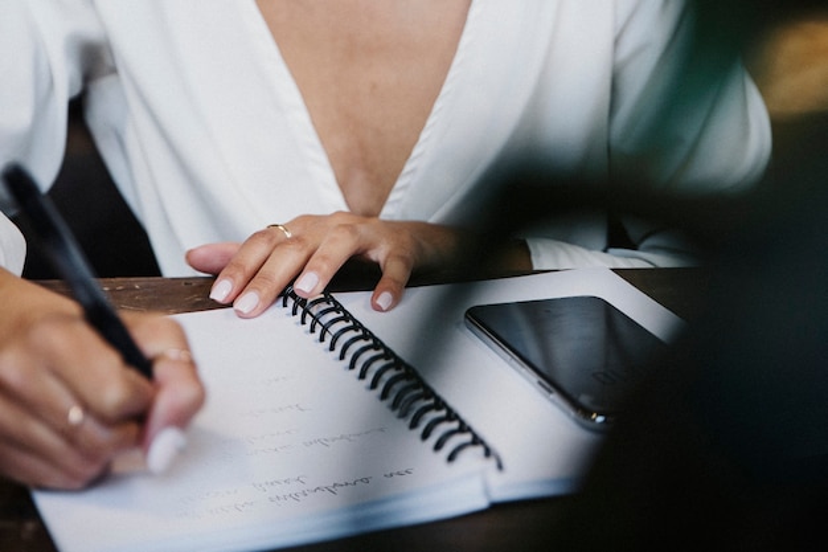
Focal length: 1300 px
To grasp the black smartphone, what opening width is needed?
5.7 cm
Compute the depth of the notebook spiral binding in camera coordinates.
65.2 cm
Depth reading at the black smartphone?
67.3 cm
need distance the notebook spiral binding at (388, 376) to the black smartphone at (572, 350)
9.8 cm
